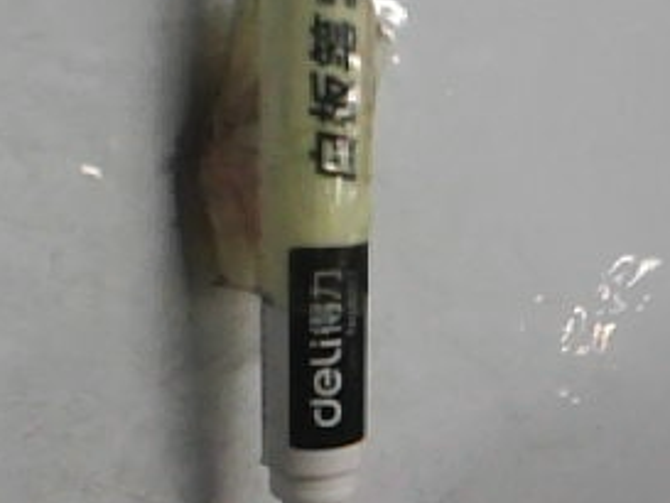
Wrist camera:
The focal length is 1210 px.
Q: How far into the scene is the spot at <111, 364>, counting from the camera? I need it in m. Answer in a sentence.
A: The z-distance from the camera to the spot at <111, 364> is 0.164m.
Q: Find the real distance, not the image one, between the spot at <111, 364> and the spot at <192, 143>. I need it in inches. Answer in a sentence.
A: The 3D distance between the spot at <111, 364> and the spot at <192, 143> comes to 1.3in.
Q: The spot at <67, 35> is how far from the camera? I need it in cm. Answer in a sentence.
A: Along the camera's viewing axis, the spot at <67, 35> is 15.4cm out.
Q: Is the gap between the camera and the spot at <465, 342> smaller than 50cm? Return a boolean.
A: True
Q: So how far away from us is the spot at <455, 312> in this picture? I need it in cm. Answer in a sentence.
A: The spot at <455, 312> lies at roughly 20.5cm from the camera.
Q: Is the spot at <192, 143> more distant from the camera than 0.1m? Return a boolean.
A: True
